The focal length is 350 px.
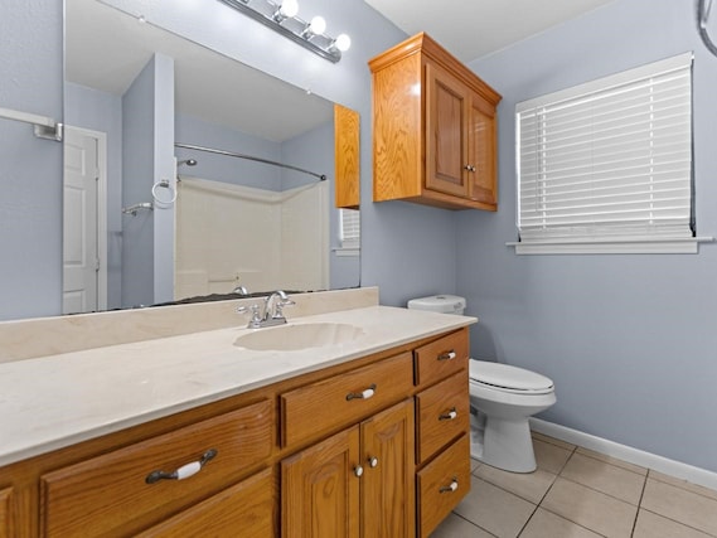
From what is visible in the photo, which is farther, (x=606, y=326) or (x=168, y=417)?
(x=606, y=326)

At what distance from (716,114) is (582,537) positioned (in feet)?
6.41

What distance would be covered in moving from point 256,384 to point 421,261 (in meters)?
1.71

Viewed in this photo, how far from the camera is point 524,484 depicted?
176 cm

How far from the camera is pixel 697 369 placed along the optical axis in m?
1.79

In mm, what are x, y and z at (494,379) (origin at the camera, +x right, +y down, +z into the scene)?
(687, 564, 1832)

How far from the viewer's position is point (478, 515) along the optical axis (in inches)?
60.7

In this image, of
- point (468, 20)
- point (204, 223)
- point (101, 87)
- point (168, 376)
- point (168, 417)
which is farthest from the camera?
point (468, 20)

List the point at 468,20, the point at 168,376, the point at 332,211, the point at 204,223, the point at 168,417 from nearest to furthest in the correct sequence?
1. the point at 168,417
2. the point at 168,376
3. the point at 204,223
4. the point at 332,211
5. the point at 468,20

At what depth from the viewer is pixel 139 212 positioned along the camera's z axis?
1.11 meters

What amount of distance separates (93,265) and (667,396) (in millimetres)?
2581

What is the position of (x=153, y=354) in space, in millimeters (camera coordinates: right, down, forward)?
(-547, 227, 914)

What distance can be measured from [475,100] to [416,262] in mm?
1029

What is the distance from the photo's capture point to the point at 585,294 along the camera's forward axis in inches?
82.3

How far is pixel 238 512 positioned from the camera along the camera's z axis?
2.36 ft

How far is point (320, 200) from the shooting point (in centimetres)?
170

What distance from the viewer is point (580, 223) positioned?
210 centimetres

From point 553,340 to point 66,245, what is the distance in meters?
2.43

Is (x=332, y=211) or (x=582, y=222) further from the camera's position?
(x=582, y=222)

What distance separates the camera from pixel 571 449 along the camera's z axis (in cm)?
209

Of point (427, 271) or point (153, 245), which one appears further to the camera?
point (427, 271)

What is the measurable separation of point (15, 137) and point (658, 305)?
2670 millimetres

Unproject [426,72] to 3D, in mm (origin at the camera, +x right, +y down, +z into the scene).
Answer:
(326, -954, 1733)
